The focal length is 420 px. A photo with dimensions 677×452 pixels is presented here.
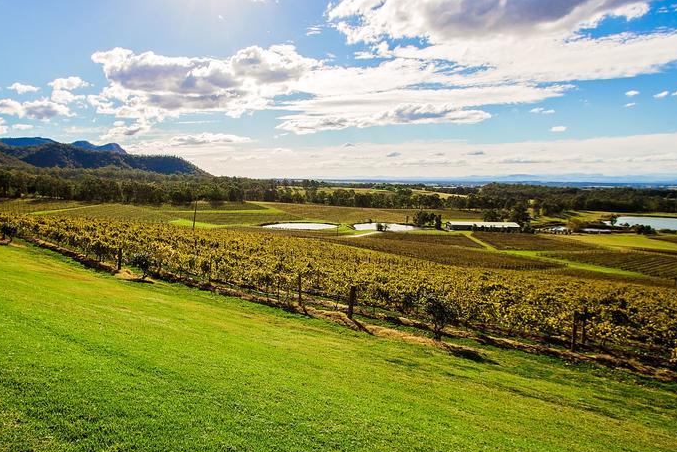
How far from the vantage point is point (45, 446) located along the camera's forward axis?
26.8 ft

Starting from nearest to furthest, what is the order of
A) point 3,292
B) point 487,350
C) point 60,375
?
point 60,375, point 3,292, point 487,350

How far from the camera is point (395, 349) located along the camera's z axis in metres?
25.3

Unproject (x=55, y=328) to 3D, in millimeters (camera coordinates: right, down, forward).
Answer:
(-10960, 3997, 14548)

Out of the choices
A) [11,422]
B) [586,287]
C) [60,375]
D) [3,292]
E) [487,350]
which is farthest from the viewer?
[586,287]

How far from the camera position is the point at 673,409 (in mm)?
22933

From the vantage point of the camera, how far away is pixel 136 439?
9054 millimetres

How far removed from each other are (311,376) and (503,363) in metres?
15.6

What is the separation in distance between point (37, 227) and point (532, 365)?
71.9 m

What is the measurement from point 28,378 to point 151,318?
9498 millimetres

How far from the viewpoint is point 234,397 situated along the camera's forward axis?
12.2 metres

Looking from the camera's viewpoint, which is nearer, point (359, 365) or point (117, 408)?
point (117, 408)

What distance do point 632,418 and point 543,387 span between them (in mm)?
3533

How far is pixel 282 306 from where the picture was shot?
3315 centimetres

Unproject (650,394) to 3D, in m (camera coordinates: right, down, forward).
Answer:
(16.20, 9.03, 25.02)

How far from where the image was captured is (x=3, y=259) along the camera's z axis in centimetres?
3164

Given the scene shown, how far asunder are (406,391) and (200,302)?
18.9 metres

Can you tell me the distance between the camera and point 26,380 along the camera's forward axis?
10330mm

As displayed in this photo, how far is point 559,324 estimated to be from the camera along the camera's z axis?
122 feet

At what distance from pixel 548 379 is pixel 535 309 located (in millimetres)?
18163

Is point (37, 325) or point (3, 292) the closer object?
point (37, 325)

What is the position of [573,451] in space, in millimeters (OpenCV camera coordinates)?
(7079, 7023, 14175)

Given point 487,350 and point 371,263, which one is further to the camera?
point 371,263
